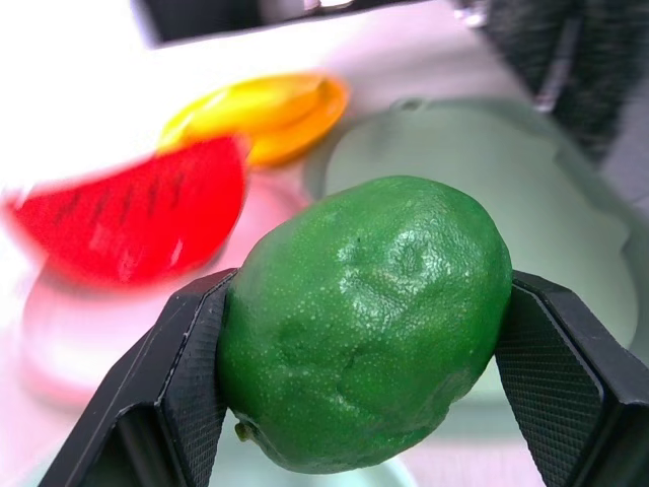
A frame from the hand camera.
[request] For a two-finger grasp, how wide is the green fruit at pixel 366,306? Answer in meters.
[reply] 0.066 meters.
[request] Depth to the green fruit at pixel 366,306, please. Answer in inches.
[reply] 2.8 inches.
